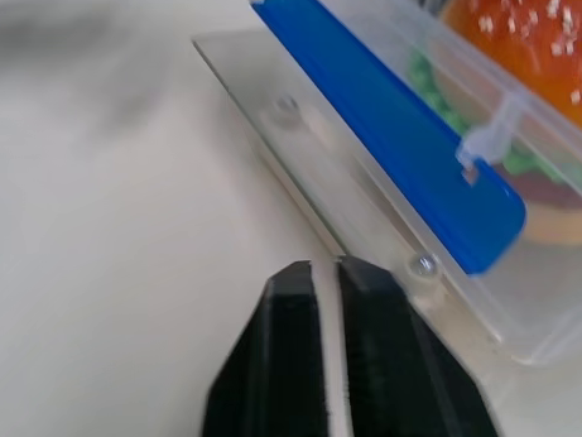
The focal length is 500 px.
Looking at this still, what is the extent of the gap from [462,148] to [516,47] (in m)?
0.042

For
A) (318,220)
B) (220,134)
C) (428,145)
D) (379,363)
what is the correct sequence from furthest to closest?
(220,134)
(318,220)
(428,145)
(379,363)

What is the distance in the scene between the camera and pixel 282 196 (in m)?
0.224

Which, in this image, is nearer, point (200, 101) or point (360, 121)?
point (360, 121)

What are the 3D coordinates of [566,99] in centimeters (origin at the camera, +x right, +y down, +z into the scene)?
(7.4, -3.2, 13.2)

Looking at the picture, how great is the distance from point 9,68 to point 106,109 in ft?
0.238

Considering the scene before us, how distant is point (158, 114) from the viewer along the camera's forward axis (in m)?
0.263

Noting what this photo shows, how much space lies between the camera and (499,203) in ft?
0.369

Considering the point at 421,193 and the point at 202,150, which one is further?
the point at 202,150

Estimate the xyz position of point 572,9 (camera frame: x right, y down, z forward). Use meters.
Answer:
(0.079, -0.059, 0.138)

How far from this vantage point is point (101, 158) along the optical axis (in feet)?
0.773

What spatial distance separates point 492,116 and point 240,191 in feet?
0.417

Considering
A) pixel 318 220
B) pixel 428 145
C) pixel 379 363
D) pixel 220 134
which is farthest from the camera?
pixel 220 134

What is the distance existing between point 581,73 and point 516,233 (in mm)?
56

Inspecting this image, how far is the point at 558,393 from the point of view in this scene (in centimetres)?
16.1

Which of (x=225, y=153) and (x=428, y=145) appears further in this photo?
(x=225, y=153)

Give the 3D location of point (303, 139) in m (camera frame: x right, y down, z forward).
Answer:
(0.006, -0.035, 0.226)

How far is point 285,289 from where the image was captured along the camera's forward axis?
3.23 inches

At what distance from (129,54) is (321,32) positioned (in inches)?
6.73

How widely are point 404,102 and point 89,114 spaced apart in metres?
0.181

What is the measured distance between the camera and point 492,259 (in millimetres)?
114

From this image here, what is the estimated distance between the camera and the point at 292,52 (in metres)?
0.190

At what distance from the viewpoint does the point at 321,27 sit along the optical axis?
0.177 metres
